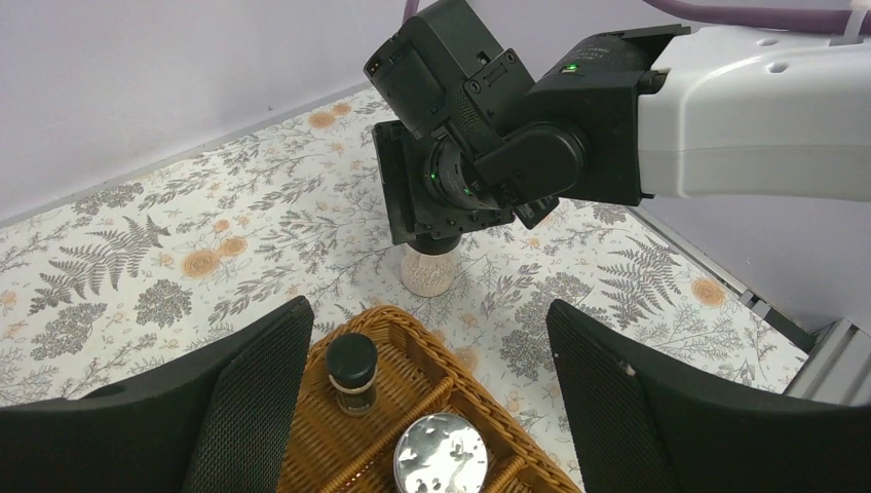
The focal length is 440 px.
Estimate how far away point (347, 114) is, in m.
0.70
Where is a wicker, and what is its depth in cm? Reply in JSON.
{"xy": [340, 446], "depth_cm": 40.7}
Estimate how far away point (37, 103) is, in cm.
48.6
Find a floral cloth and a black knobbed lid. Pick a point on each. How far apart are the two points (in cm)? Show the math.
Floral cloth: at (152, 266), depth ~ 51.1 cm
Black knobbed lid: at (352, 353), depth ~ 34.7 cm
Offset in the image plane ~ 27.3 cm
Depth offset = 51.1 - 34.7 = 16.4 cm
Total distance = sqrt(offset in the image plane**2 + depth offset**2) = sqrt(27.3**2 + 16.4**2) = 31.8 cm
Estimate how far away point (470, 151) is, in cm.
24.6
